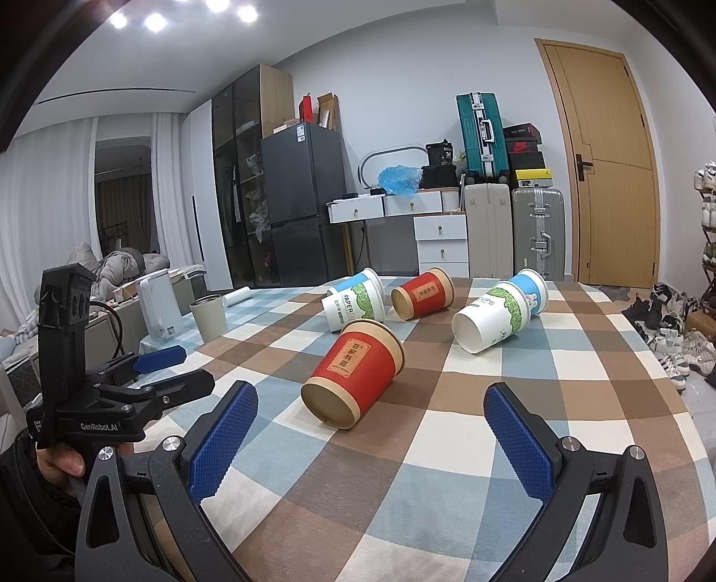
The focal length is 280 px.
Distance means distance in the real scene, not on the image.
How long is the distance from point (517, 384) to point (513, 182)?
1717mm

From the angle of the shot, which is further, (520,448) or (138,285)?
(138,285)

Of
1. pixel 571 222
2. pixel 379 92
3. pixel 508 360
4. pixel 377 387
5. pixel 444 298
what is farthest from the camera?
pixel 379 92

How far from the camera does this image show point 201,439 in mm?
67

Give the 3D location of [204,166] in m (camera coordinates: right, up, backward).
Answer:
(-1.803, 1.557, -2.282)

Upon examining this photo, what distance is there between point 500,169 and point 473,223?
41.3cm

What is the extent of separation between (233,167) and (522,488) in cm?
297.2

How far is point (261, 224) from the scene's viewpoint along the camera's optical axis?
2.346m

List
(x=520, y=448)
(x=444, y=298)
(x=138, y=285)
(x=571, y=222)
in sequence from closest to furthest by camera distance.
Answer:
1. (x=520, y=448)
2. (x=444, y=298)
3. (x=138, y=285)
4. (x=571, y=222)

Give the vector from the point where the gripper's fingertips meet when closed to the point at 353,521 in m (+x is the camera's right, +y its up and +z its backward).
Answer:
(-0.012, -0.097, -0.006)

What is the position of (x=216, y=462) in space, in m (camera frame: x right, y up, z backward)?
(-0.050, -0.049, -0.069)

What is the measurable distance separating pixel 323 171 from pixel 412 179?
736 millimetres

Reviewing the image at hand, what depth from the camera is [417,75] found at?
65.77 inches

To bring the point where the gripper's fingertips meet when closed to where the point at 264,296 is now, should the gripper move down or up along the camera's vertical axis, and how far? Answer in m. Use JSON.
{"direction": "up", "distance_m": 0.090}

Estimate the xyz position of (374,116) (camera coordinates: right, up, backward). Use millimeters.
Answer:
(31, 1685, -1962)

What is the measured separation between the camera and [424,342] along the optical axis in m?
0.359

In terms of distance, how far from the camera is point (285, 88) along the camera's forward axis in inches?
79.54

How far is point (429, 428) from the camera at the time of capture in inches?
8.29

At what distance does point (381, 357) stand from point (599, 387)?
230 millimetres

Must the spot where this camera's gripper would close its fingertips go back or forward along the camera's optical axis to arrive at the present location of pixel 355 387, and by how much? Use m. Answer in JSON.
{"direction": "forward", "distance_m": 0.082}

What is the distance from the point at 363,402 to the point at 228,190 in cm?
286.8

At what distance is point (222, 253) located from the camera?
8.541ft

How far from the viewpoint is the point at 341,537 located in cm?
12.4

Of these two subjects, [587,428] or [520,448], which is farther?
[587,428]

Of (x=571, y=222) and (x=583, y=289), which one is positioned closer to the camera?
(x=583, y=289)

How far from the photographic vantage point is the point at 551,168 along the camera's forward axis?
157.6cm

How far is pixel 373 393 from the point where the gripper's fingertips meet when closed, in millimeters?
107
